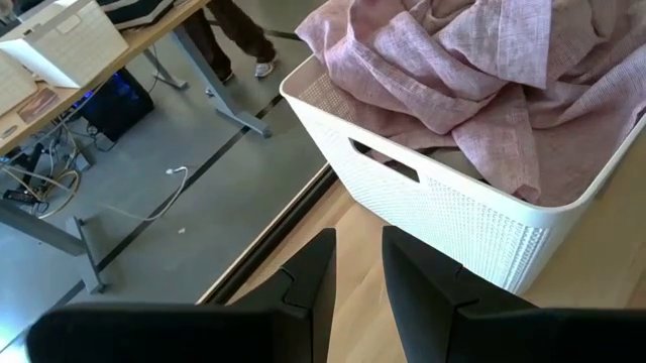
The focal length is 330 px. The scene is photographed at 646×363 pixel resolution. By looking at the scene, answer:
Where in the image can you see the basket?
(444, 216)

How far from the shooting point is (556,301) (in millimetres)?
338

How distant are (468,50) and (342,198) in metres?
0.306

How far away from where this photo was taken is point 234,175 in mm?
1984

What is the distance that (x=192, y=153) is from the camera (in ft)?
7.529

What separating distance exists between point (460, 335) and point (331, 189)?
18.97 inches

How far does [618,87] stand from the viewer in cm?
24.1

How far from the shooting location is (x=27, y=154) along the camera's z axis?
9.656 feet

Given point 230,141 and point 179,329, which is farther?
point 230,141

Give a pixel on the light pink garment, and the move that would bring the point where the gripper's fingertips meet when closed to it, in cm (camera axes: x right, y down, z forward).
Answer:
[474, 71], offset (11.1, -11.1, 15.2)

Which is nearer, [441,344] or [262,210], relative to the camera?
[441,344]

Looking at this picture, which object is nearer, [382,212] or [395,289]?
[395,289]

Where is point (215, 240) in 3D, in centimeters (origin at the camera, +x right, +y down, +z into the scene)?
(-57.5, 29.4, 171.2)

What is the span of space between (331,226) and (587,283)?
1.016 feet

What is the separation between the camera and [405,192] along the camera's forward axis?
32.4cm

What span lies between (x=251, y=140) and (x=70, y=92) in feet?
3.278

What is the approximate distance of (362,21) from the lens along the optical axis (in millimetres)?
296

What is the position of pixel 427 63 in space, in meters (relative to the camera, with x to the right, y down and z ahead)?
(0.086, -0.102, 0.273)

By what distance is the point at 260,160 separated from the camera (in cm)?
198.5
